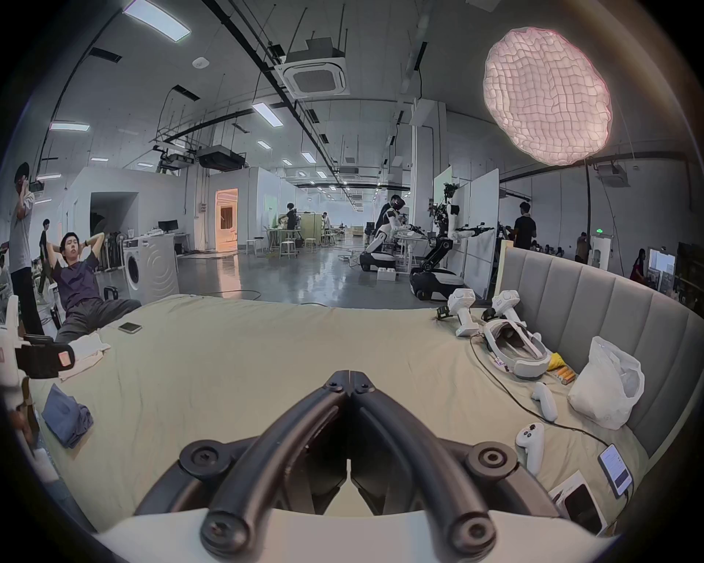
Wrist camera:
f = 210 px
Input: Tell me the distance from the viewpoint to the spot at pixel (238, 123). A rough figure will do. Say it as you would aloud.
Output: Sixteen feet.
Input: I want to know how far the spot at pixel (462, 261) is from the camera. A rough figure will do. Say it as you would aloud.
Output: Eleven feet.
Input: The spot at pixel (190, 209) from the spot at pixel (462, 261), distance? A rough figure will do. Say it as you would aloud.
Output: Twenty-seven feet.
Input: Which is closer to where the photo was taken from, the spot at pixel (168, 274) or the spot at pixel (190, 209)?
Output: The spot at pixel (168, 274).
